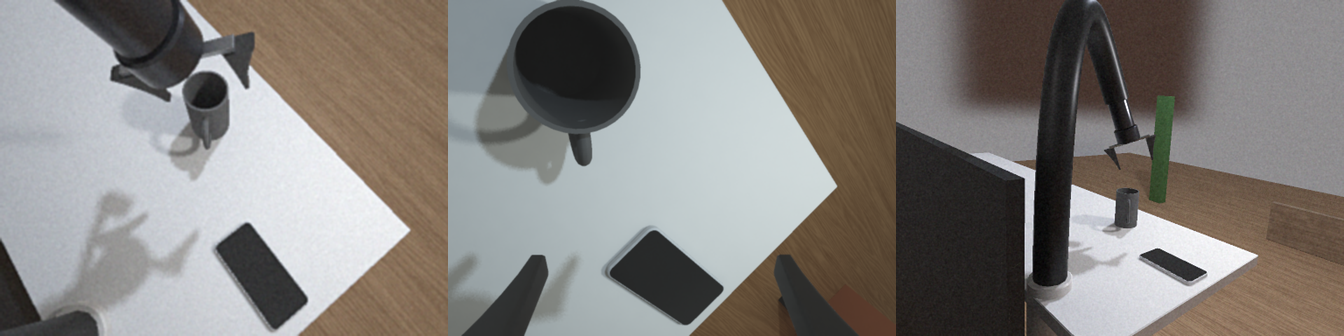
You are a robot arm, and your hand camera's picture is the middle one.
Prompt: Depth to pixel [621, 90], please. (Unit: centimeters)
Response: About 22.5 centimeters.

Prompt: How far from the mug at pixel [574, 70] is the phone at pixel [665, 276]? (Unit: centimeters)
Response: About 24.8 centimeters.

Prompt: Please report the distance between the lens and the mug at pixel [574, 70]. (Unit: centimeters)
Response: About 28.8 centimeters.

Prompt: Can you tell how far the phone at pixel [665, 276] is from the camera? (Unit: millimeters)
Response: About 403 millimeters.

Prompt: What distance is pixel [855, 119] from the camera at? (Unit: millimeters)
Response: About 1371 millimeters.

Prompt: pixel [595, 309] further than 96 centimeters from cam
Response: No.

